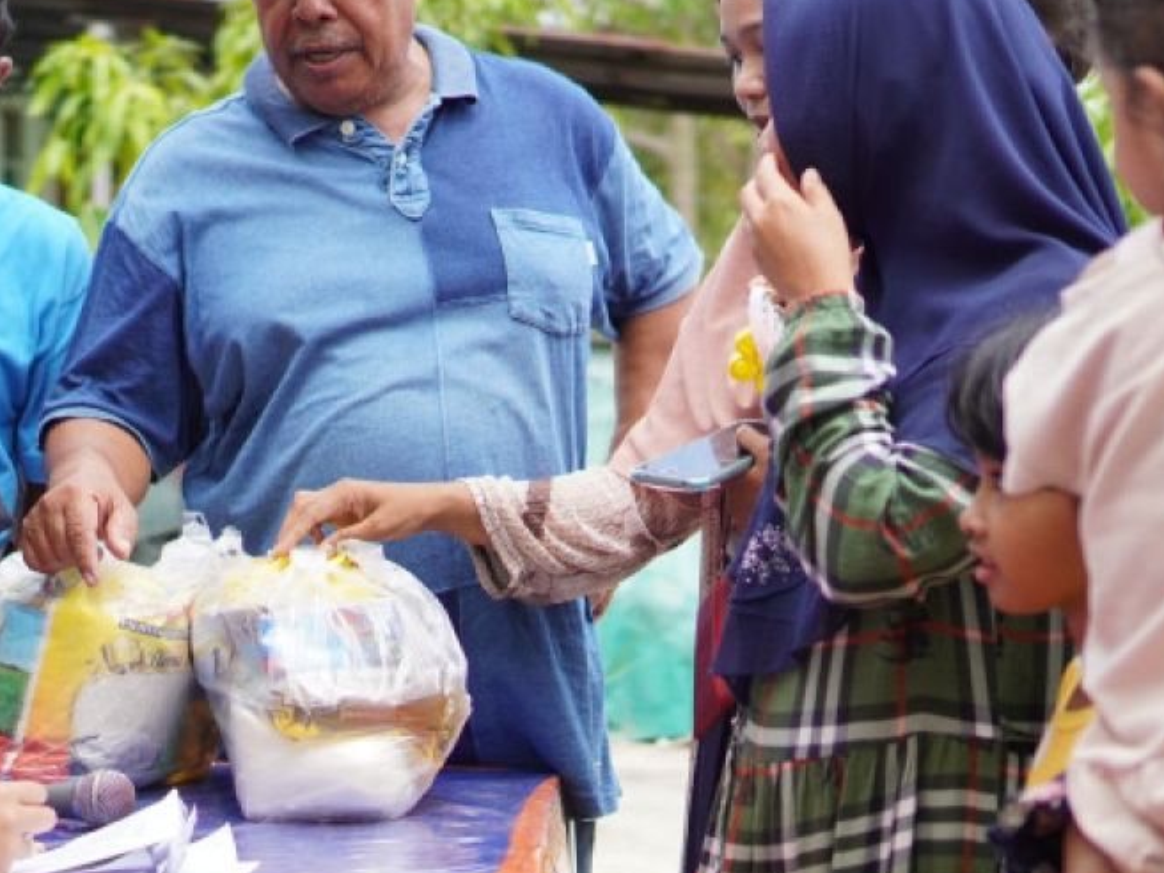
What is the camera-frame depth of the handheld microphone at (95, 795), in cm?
268.9
